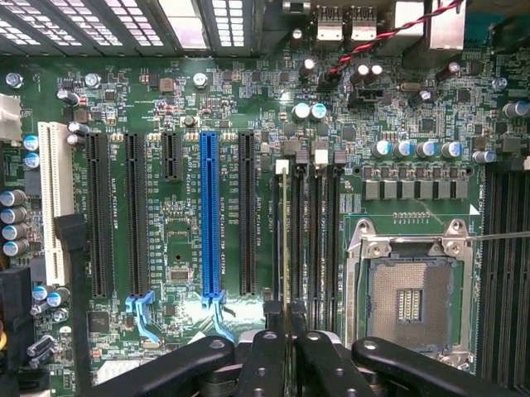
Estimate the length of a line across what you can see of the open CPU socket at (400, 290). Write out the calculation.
True span ≈ 7.6 cm
Opposite edges: (346, 290), (471, 292)
Span in the image = √((471 - 346)² + (292 - 290)²) = 125 px
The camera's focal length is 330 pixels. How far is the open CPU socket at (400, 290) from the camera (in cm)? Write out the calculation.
Depth = focal length × true span / span in the image = 330 × 7.6 / 125 = 20.1 cm
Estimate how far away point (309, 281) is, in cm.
18.8
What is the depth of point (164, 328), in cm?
18.9
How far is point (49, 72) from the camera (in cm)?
17.6
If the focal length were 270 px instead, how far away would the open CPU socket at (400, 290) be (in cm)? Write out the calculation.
Depth = focal length × true span / span in the image = 270 × 7.6 / 125 = 16.4 cm
